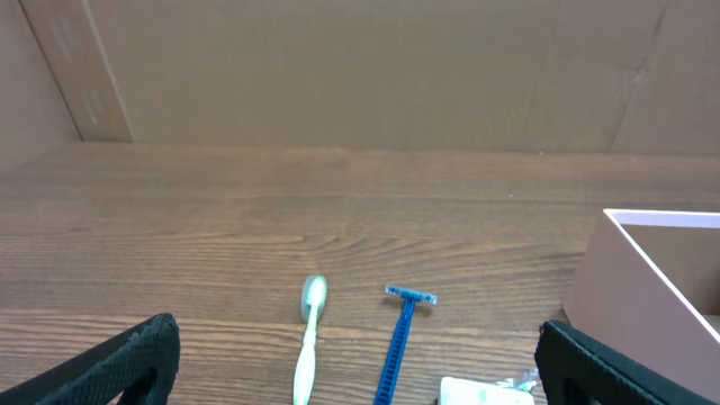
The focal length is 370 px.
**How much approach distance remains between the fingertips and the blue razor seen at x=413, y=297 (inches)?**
6.8 in

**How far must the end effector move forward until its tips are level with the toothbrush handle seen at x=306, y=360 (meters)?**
0.112 m

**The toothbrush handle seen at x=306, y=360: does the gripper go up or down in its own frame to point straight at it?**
down

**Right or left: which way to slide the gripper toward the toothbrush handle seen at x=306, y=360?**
left

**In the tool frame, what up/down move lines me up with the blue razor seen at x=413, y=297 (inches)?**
5.3 in down

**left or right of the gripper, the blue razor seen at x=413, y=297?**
right

